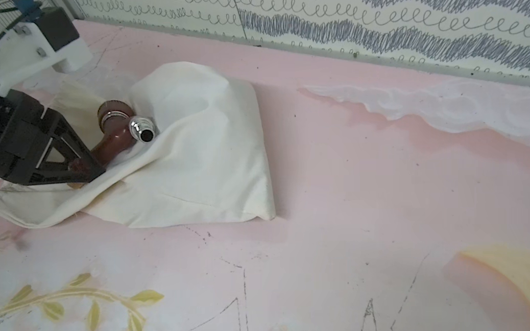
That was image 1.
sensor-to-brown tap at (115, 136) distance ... 399mm
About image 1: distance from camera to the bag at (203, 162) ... 312mm
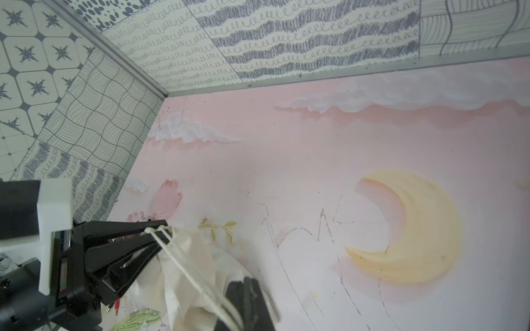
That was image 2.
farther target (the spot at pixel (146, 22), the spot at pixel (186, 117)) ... the spot at pixel (186, 117)
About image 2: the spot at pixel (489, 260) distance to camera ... 306mm
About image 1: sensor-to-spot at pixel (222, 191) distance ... 305mm
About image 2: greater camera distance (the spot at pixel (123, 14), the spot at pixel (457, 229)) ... the spot at pixel (123, 14)
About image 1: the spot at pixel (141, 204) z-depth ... 349mm
